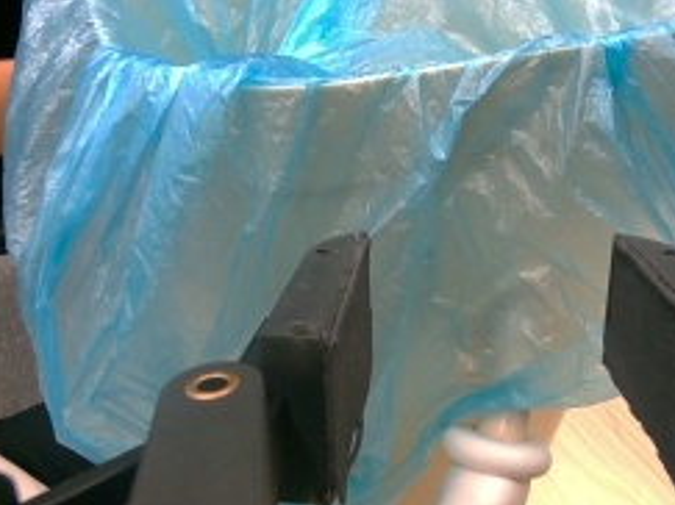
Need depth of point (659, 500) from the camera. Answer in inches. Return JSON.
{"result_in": 13.5}
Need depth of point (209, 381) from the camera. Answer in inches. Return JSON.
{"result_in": 2.8}
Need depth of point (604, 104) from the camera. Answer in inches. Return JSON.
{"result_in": 4.8}
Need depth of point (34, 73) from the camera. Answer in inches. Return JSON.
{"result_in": 4.8}
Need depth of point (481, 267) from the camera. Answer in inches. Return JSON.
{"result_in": 5.3}
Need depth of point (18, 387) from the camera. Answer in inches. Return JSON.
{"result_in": 48.5}
